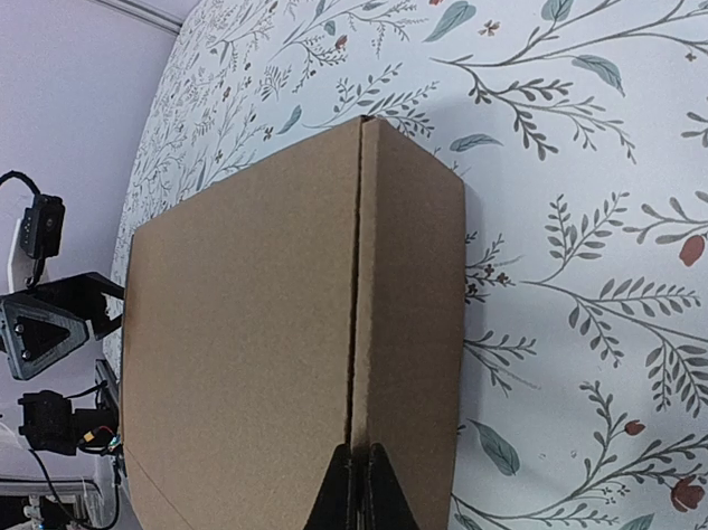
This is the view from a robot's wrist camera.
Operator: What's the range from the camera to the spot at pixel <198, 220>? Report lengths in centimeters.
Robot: Its depth is about 17.7 cm.
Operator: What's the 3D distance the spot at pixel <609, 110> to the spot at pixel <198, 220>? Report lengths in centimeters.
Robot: They're about 18.7 cm apart.
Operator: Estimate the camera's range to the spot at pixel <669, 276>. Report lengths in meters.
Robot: It's 0.094 m away.
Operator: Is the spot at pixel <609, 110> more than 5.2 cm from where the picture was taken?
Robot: yes
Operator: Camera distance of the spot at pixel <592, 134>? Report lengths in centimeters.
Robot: That's 11.7 cm.
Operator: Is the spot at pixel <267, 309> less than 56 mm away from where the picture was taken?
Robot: no
